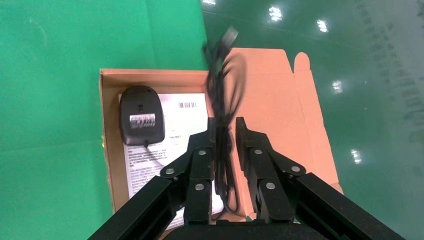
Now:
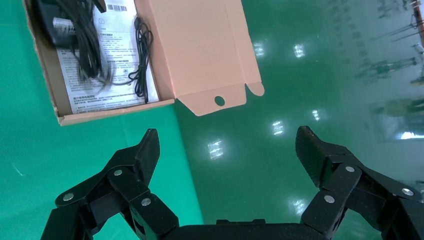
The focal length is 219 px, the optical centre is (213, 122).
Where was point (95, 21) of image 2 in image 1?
[166, 123]
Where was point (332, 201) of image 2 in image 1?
on the gripper
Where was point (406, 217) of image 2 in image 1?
on the gripper
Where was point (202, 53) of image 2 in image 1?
hidden
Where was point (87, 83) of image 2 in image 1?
hidden
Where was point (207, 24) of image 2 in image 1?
[283, 122]
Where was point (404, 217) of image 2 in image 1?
on the gripper
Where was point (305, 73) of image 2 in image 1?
[373, 147]
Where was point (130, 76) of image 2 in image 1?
hidden
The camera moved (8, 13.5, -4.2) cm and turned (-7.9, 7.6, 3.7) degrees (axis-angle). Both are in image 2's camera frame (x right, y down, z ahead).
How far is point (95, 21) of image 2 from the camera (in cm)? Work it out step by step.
Same point in image 1: (166, 123)
Lens distortion: small
Without the rotation = (166, 123) rotated by (7.9, -7.6, -3.7) degrees = (133, 96)
Disparity in y = 96 - 21 = 75 px
Pixels from centre = 96 - 122 = -26 px
Depth = (focal length * move down - pixels from centre * move ahead) / disparity = (219 * 13.5 - (-26) * (-4.2)) / 75 = (2956.5 - 109.2) / 75 = 2847.3 / 75 = 38.0 cm
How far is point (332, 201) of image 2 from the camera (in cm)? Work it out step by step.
Same point in image 1: it moves with the camera, so can't triangulate
Depth ~ 8.1 cm
